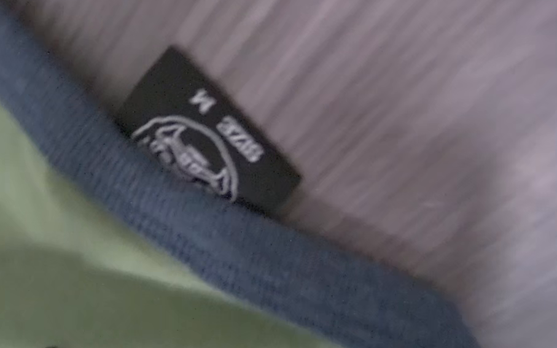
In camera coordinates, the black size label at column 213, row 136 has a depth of 0.088m.
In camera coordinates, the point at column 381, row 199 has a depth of 0.089m.
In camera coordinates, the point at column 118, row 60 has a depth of 0.086m.
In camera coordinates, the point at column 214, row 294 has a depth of 0.099m.
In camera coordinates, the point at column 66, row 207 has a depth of 0.094m.
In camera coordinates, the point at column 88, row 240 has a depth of 0.097m.
